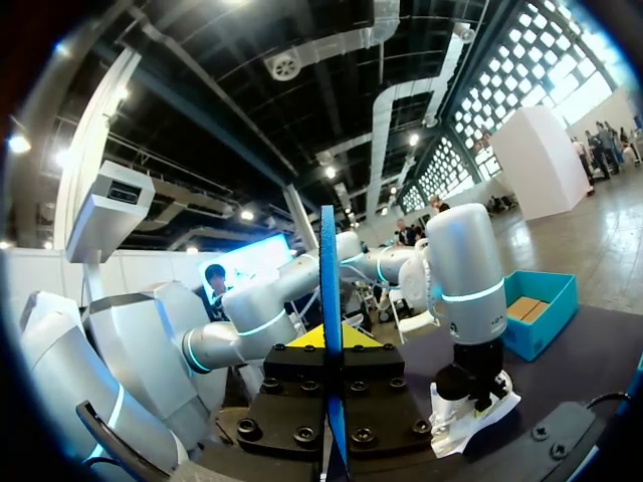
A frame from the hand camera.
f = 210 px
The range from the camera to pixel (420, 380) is 0.6 meters.
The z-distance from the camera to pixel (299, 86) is 3.8 meters.
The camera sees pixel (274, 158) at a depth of 5.5 meters.
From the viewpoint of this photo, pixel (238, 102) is 3.4 meters away.
